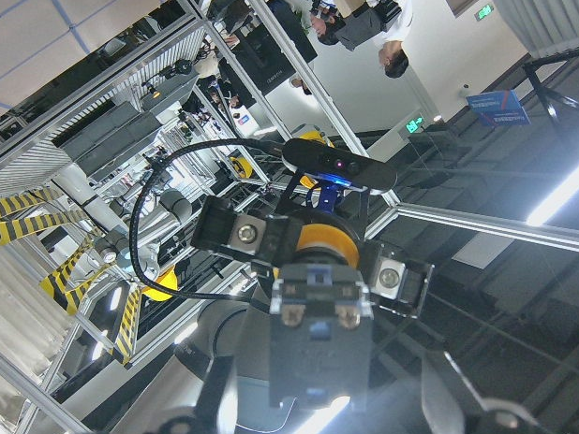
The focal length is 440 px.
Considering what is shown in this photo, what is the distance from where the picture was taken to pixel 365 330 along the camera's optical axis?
197 mm

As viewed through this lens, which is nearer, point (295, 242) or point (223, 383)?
point (223, 383)

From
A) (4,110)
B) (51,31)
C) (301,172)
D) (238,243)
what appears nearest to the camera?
(238,243)

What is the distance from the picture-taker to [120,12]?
2.987 ft

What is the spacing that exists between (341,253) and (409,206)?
110.7 cm

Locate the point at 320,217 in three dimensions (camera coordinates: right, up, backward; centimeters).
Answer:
(2.1, 0.0, -29.2)

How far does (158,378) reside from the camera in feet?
1.701

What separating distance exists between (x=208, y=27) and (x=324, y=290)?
145.8cm

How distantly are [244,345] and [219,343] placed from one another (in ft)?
0.148

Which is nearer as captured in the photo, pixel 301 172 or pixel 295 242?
pixel 295 242

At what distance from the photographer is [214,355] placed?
1.507 ft

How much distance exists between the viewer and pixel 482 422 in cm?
11.6

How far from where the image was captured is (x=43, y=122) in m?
1.449

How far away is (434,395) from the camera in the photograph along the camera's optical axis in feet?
0.458

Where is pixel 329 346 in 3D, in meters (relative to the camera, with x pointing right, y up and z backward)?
(0.018, -0.058, -0.197)

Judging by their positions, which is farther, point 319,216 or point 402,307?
point 319,216

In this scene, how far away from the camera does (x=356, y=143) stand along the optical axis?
1.286m

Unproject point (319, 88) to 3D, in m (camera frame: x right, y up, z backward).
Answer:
(0.083, 0.350, -1.188)

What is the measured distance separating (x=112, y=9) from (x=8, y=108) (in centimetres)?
32.1

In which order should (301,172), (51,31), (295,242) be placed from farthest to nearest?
(51,31), (301,172), (295,242)

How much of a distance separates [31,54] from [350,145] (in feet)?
2.672

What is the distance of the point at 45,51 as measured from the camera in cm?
84.0

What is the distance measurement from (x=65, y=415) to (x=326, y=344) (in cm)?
125.2
